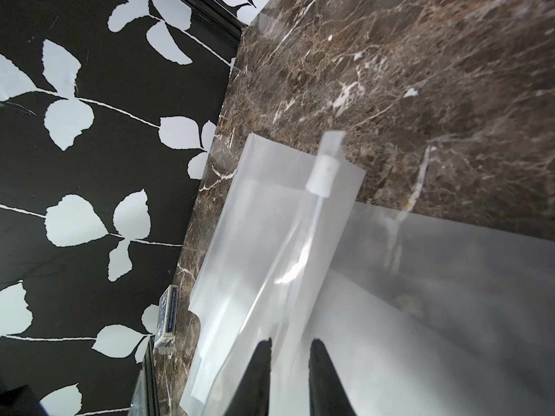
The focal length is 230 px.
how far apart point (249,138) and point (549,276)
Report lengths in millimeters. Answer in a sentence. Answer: The actual distance between point (249,138) and point (549,276) is close to 327 millimeters.
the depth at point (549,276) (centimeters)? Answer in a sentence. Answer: From where the picture was taken, point (549,276) is about 8.1 centimeters away.
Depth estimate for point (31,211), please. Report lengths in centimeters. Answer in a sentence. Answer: Point (31,211) has a depth from the camera of 43.8 centimeters.
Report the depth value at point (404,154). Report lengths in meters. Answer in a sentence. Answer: Along the camera's viewing axis, point (404,154) is 0.141 meters out.
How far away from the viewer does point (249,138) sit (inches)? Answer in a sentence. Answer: Measured from the camera, point (249,138) is 13.8 inches away.
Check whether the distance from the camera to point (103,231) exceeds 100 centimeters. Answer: No.
